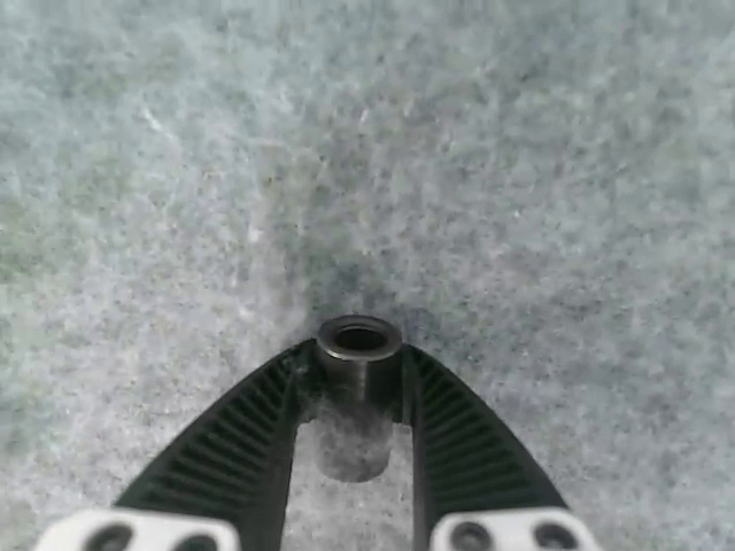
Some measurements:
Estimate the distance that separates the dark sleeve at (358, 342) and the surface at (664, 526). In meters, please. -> That's roughly 0.093 m.
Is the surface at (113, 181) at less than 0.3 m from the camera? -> Yes.
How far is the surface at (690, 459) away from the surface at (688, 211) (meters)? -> 0.062 m or so.
